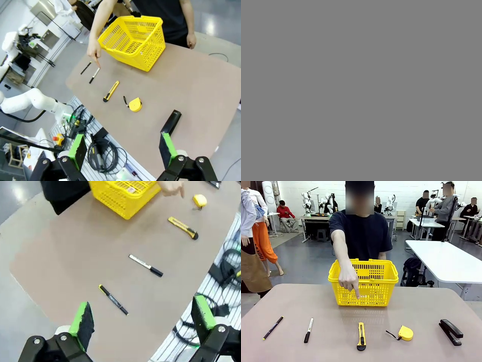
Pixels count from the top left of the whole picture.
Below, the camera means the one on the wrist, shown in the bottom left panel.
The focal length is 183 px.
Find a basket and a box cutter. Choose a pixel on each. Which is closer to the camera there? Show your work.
Basket: pixel (123, 181), depth ≈ 80.6 cm
Box cutter: pixel (183, 228), depth ≈ 72.9 cm
Depths: 72.9 < 80.6
Closer: box cutter
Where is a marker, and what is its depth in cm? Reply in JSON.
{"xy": [145, 265], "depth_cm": 63.8}
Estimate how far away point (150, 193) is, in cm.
68.5
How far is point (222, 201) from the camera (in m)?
0.850
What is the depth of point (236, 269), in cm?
78.7
